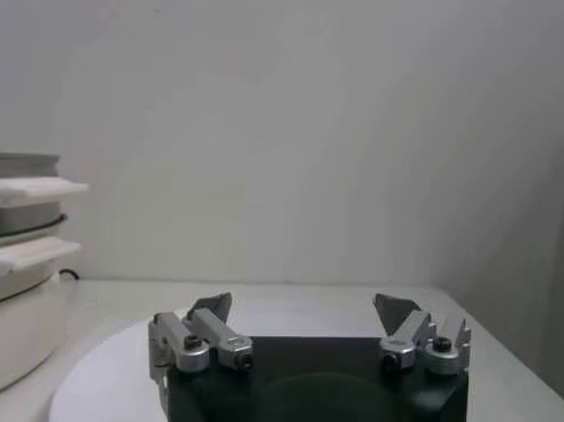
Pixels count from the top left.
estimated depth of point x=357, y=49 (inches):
23.0
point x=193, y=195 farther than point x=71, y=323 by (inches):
5.8
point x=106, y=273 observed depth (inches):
26.0
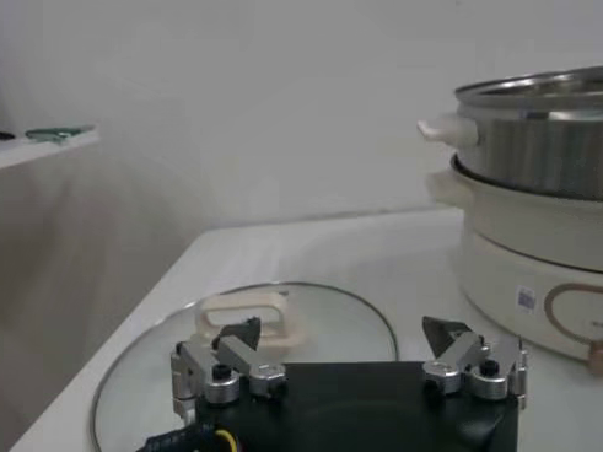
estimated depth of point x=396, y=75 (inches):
25.3
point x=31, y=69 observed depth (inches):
28.0
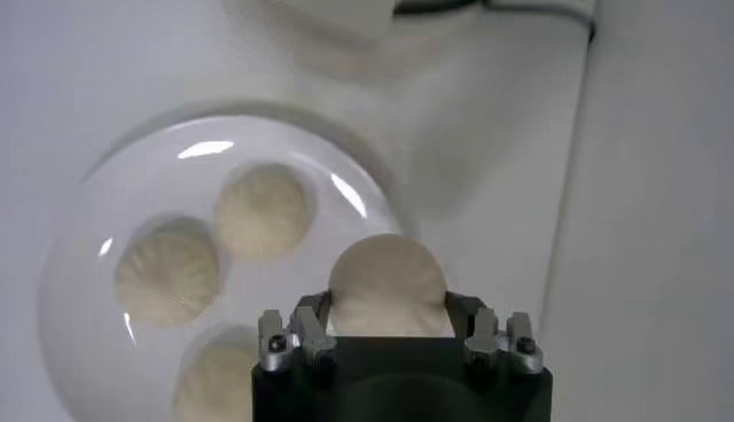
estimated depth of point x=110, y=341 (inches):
14.0
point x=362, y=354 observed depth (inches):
6.0
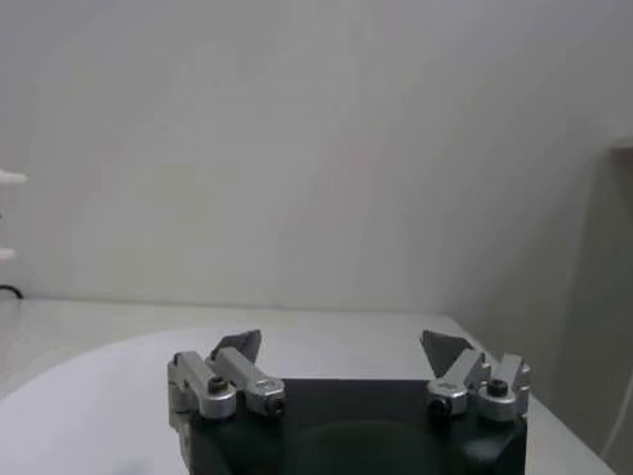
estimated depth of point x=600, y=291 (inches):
25.6
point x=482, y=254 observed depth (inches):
24.9
